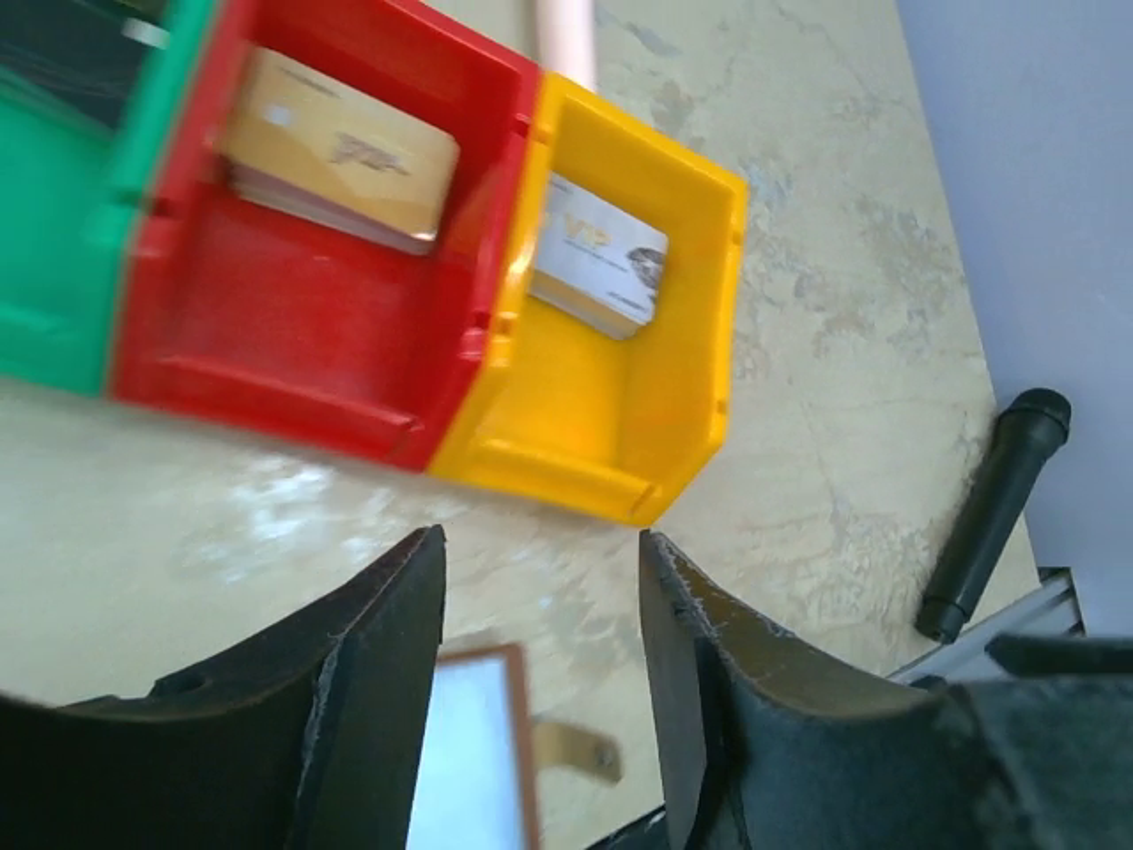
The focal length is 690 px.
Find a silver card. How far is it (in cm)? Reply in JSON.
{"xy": [599, 275], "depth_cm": 35.5}
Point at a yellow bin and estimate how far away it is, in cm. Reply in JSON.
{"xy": [602, 443], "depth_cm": 37.5}
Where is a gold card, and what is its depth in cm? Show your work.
Location: (337, 169)
Edges: (316, 221), (361, 92)
Apparent span = √((361 - 316)² + (221 - 92)²) = 137 px
Actual span ≈ 6.0 cm
Depth = focal length · actual span / apparent span = 690 · 6.0 / 137 = 30.2 cm
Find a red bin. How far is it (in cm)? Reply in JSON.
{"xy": [266, 337], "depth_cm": 29.9}
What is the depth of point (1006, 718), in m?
0.031
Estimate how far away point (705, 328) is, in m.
0.335
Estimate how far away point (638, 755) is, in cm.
36.2
